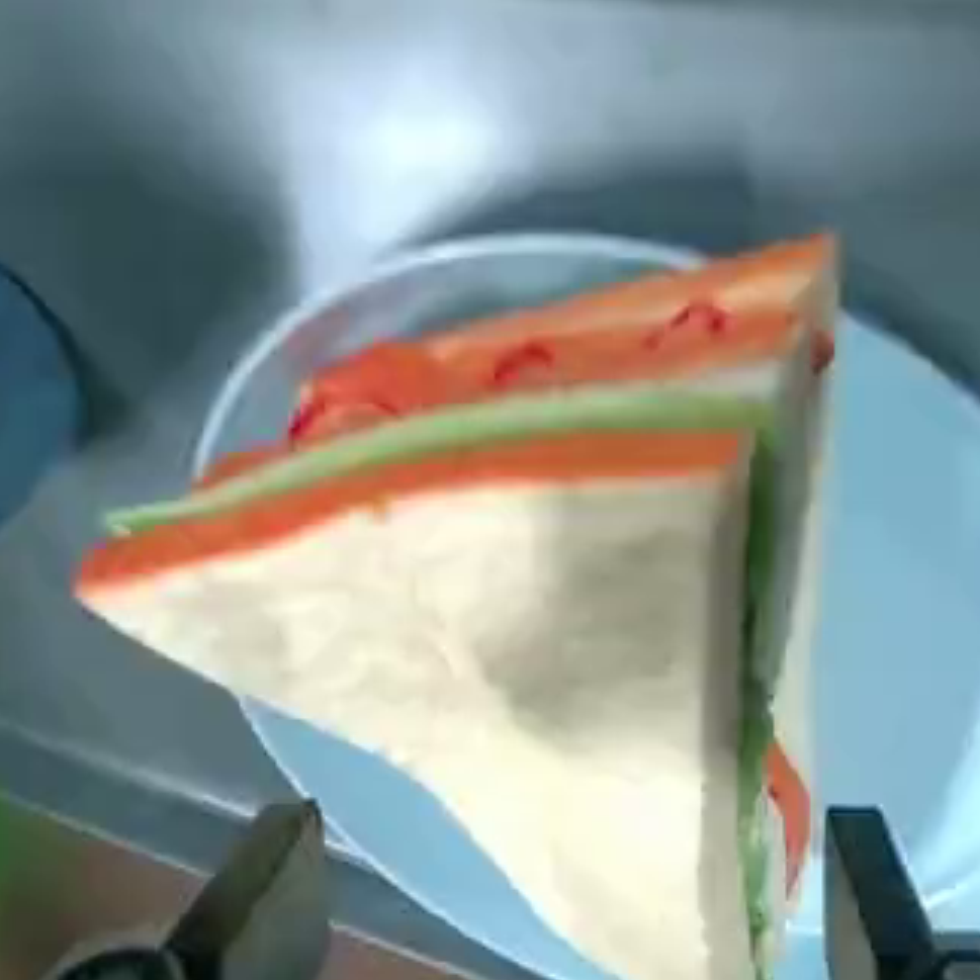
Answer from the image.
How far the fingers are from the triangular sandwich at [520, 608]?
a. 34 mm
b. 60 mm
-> a
